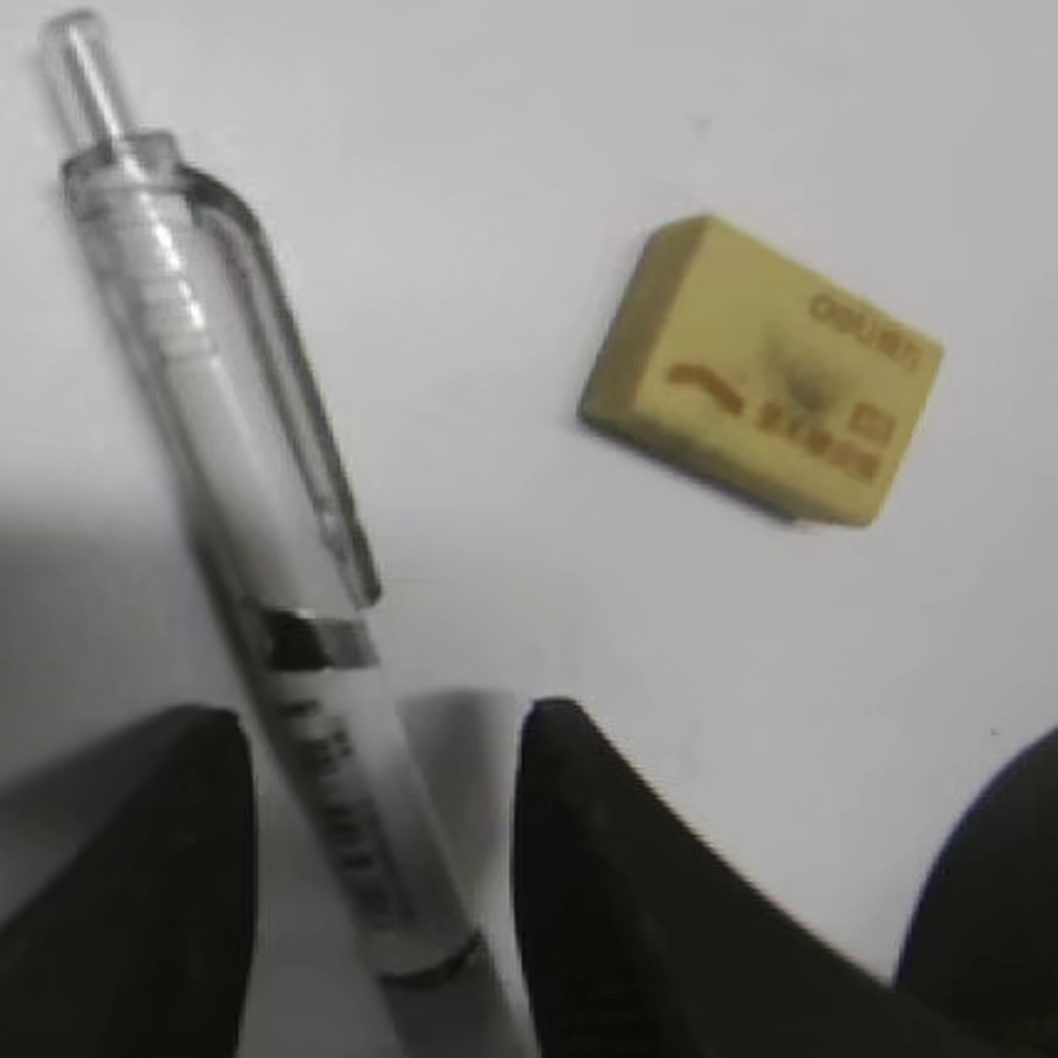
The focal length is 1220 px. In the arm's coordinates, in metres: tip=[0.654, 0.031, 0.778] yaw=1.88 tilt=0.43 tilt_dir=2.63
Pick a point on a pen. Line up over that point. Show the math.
Pen: pixel (252, 475)
Spot straight below the gripper: (388, 806)
Error right in the picture ≈ -0.013 m
Error up in the picture ≈ 0.032 m
Picture right, in the arm's axes = (cos(yaw), sin(yaw)) = (cos(1.88), sin(1.88)) = (-0.304, 0.953)
Picture up, in the arm's axes = (-sin(yaw), cos(yaw)) = (-0.953, -0.304)
Move = error right × picture right + error up × picture up = -0.013 × (-0.304, 0.953) + 0.032 × (-0.953, -0.304) = (-0.027, -0.022) m
Target = tip + move = (0.654, 0.031) + (-0.027, -0.022) = (0.627, 0.009) m
Distance to move = √((-0.027)² + (-0.022)²) = 0.035 m
Already lined up (within 0.02 m)? 0.035 ≥ 0.02, so no
